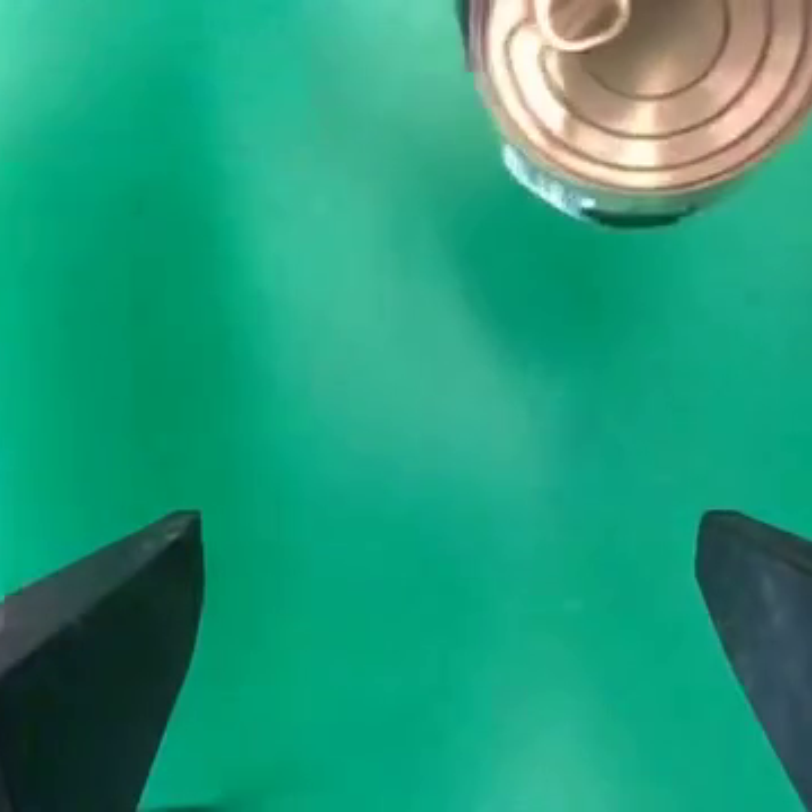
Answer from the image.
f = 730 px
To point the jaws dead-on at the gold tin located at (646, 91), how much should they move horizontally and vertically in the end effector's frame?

Right: 0.045 m; up: 0.067 m.

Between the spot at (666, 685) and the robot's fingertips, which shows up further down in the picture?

The spot at (666, 685).

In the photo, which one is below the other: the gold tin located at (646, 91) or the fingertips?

The fingertips.

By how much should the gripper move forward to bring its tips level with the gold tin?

0.075 m.

